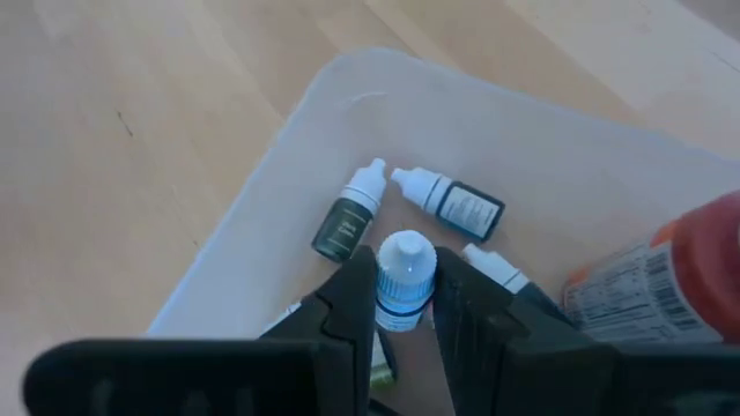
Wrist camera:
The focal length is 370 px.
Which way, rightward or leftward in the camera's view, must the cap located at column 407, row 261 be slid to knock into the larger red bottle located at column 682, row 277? Rightward.
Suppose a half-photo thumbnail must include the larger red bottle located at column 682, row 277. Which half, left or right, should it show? Right.
